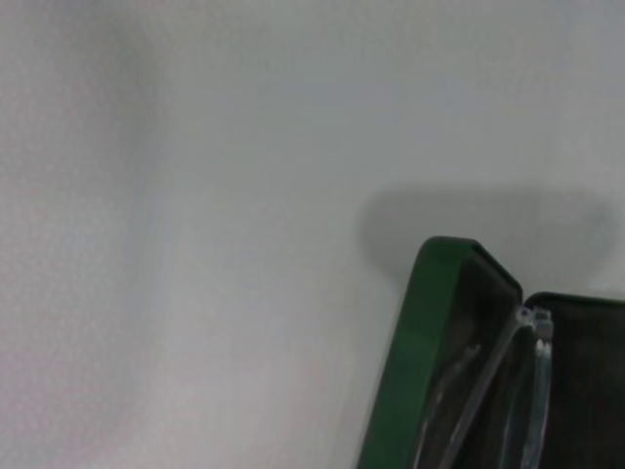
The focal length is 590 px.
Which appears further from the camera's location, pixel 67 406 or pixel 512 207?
pixel 512 207

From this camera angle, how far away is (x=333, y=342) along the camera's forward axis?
0.22m

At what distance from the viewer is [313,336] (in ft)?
0.71

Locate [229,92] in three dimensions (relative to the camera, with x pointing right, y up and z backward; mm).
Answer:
(-34, 54, -222)

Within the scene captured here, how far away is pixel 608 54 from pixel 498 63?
54 millimetres

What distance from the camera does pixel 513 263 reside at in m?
0.24

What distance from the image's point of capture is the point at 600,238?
0.25 m

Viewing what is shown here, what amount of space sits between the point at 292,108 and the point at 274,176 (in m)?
0.03

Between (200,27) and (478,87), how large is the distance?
114 millimetres

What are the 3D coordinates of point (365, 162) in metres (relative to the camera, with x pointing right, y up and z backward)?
(0.018, 0.029, -0.231)

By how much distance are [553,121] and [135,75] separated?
0.556 feet

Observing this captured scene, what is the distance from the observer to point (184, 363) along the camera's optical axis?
20.6cm

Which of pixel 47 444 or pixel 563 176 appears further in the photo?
pixel 563 176

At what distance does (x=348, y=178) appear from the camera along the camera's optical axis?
0.749 ft

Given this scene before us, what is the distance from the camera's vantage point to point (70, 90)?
209 millimetres

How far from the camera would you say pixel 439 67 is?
24.3 centimetres

